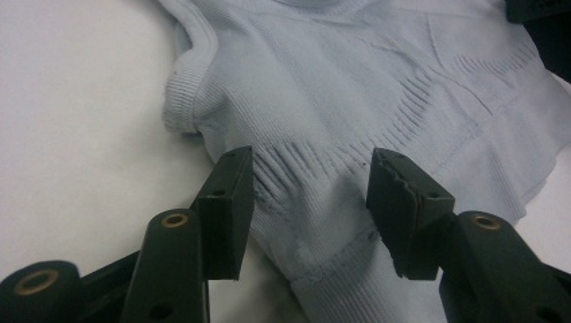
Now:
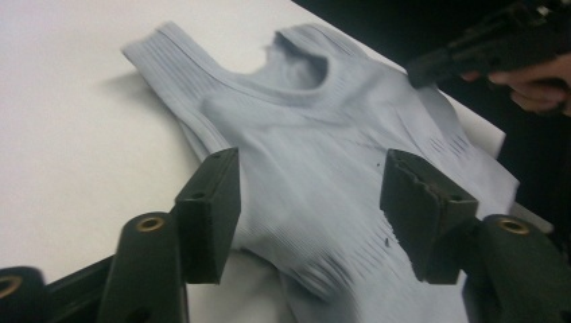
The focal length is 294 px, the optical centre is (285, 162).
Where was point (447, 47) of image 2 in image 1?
moved
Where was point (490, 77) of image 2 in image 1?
moved
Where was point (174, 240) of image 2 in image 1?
on the gripper
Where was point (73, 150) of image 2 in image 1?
[27, 141]
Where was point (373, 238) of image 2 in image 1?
hidden
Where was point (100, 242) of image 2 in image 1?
hidden
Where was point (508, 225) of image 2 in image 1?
on the gripper
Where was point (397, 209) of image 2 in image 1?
on the gripper
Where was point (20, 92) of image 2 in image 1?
out of view
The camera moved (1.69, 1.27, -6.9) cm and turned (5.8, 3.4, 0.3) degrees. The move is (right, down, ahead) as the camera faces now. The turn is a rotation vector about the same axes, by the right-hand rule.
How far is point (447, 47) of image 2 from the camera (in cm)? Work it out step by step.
Same point in image 1: it moved, so can't triangulate
Depth ≈ 29.1 cm
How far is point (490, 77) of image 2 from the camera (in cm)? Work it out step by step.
Same point in image 1: it moved, so can't triangulate
Depth ≈ 26.9 cm
